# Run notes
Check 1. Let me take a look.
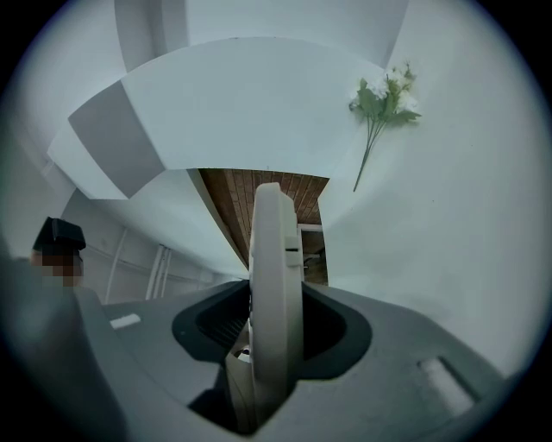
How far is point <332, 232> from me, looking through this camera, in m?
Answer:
Around 0.452 m
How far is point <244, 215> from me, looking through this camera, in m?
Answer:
Around 1.128 m
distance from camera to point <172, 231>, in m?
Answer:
Around 1.176 m
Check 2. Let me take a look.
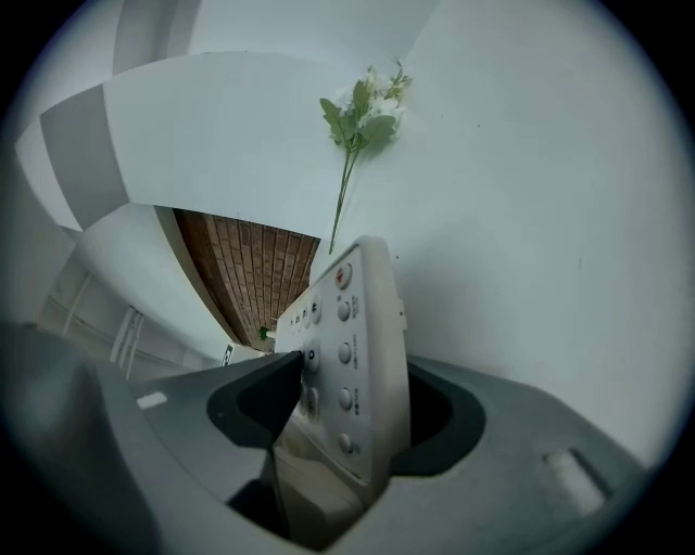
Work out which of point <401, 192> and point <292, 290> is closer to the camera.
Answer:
Point <401, 192>
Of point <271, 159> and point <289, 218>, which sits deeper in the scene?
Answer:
Point <289, 218>
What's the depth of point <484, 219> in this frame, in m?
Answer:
Around 0.060 m
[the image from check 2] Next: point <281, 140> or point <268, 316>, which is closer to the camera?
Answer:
Point <281, 140>
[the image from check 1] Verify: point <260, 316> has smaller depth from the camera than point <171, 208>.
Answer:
Yes
